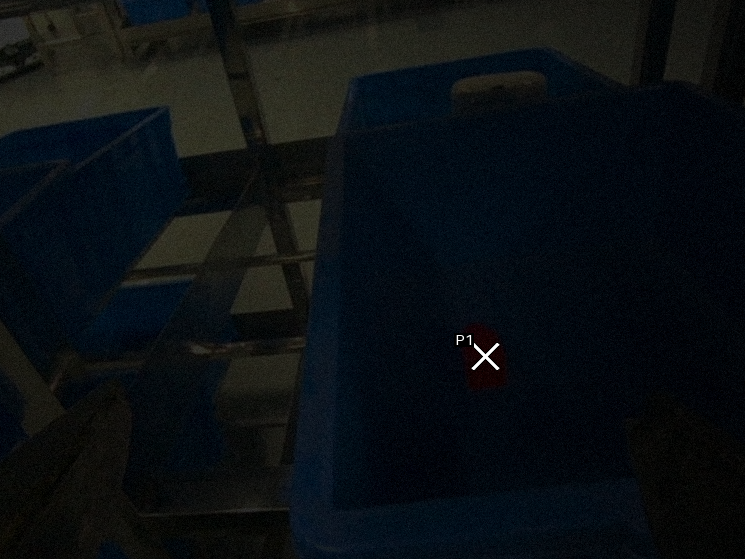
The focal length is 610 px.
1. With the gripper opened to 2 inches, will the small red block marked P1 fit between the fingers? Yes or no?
yes
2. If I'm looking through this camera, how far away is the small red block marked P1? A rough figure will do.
20 inches
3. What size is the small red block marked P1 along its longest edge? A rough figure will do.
2 inches
